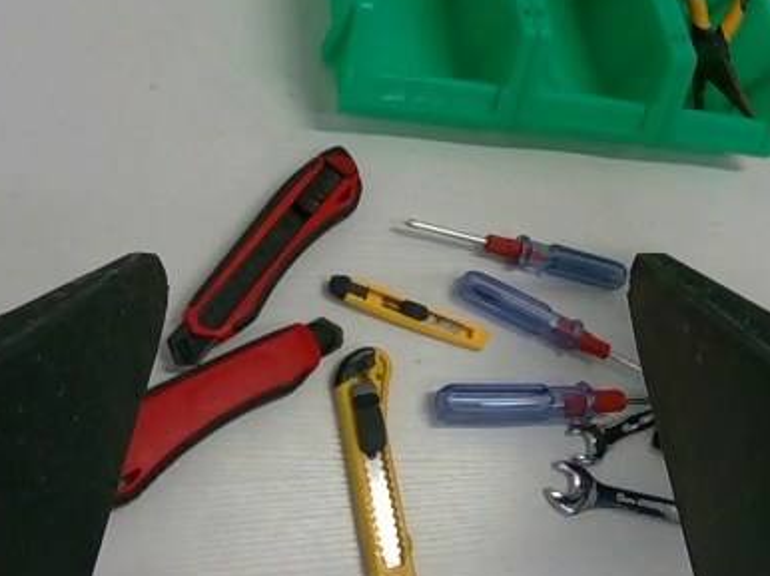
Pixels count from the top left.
1. what's the real distance the red utility knife at (322, 194) to the blue screwdriver at (561, 262)
16.2cm
2. Hey, how wide's the red utility knife at (322, 194)?
3.0cm
3. If you measured straight from the yellow box cutter at (362, 383) to the pliers at (711, 42) with a ruler, what would you get?
38.9cm
4. The blue screwdriver at (561, 262) — depth?
50.1cm
